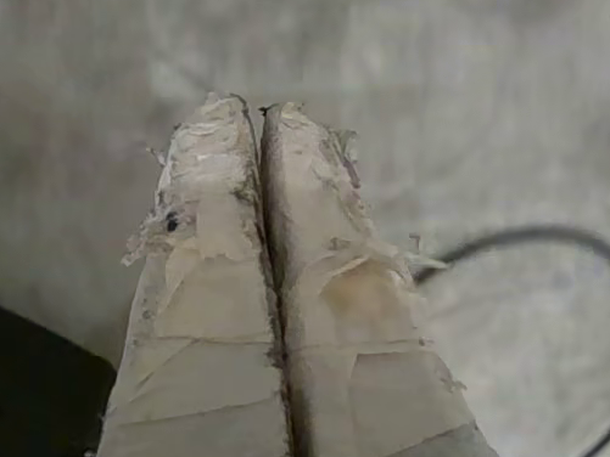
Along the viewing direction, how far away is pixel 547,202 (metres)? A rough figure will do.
0.56 m
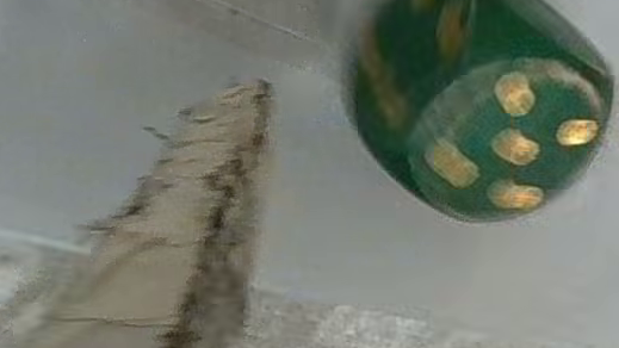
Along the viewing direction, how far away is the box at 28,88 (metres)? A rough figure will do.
0.20 m
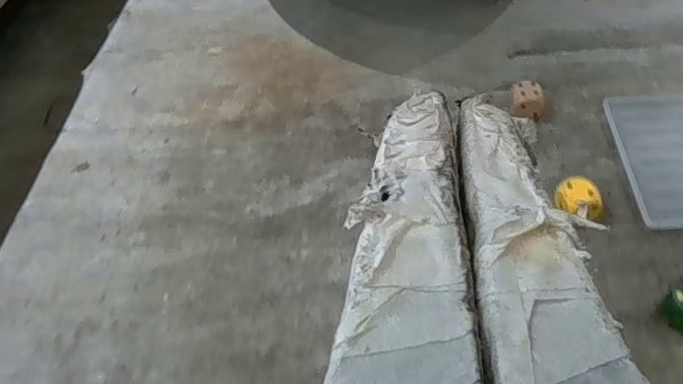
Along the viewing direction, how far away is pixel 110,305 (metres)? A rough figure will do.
0.91 m
